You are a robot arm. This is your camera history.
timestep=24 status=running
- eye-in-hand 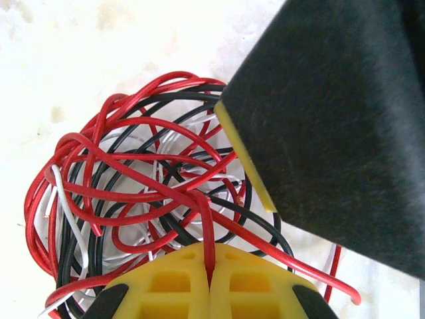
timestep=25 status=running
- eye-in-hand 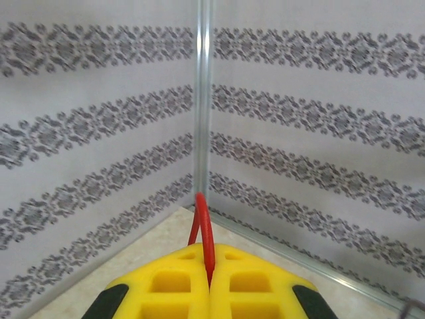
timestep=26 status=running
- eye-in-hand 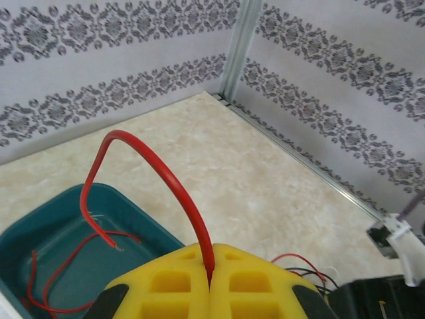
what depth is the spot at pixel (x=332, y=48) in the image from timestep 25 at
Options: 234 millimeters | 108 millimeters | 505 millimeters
505 millimeters
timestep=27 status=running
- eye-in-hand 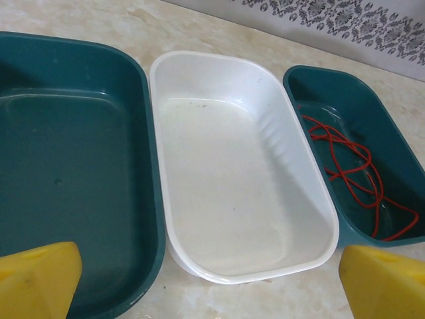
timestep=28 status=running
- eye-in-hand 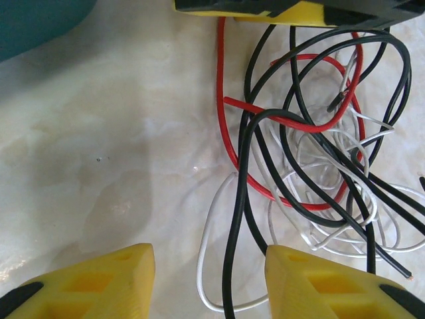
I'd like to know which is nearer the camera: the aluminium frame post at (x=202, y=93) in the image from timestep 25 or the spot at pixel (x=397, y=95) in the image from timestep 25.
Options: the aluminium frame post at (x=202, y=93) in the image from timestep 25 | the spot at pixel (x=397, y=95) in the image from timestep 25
the spot at pixel (x=397, y=95) in the image from timestep 25
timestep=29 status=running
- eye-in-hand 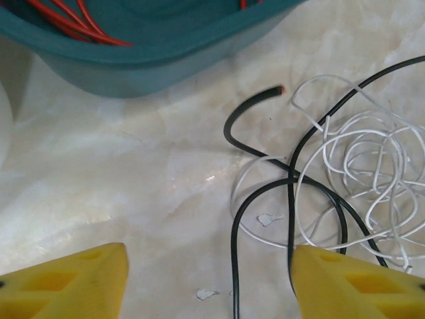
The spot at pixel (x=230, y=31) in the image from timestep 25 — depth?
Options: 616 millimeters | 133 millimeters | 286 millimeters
616 millimeters
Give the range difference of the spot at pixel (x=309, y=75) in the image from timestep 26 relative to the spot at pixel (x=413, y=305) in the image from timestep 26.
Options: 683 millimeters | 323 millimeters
323 millimeters
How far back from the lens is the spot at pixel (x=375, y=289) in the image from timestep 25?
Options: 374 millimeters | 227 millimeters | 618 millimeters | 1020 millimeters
618 millimeters
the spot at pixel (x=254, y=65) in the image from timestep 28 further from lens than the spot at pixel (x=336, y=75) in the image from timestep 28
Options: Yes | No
No
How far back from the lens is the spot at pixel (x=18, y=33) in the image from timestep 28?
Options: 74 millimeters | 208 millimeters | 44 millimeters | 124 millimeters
74 millimeters
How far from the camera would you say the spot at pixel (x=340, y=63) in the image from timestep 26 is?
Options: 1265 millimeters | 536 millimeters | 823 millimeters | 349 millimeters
536 millimeters
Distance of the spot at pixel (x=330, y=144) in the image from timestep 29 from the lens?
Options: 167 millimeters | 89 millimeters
167 millimeters
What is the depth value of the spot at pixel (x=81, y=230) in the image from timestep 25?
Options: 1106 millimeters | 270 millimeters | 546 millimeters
546 millimeters
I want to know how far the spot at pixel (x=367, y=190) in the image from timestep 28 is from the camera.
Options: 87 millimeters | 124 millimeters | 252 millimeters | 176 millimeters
124 millimeters
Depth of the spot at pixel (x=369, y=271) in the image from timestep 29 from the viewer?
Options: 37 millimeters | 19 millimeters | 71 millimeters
71 millimeters
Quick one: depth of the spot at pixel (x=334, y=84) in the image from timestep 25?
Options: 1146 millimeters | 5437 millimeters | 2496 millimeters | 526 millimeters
526 millimeters
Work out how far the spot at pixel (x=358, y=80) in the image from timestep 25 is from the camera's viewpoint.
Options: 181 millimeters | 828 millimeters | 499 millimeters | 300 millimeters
499 millimeters
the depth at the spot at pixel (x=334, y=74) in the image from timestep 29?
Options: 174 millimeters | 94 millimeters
174 millimeters
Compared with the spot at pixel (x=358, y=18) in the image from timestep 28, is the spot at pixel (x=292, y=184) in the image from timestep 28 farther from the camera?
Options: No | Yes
Yes
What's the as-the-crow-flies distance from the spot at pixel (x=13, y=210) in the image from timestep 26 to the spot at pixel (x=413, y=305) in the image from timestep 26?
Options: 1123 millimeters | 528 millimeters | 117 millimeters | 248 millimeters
528 millimeters
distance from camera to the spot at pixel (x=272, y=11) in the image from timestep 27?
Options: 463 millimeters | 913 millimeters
463 millimeters
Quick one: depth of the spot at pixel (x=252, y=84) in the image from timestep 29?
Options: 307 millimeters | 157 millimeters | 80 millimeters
157 millimeters
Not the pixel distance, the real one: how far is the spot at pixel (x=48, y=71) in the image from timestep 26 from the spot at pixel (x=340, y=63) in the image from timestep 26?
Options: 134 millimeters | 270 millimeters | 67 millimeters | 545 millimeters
545 millimeters
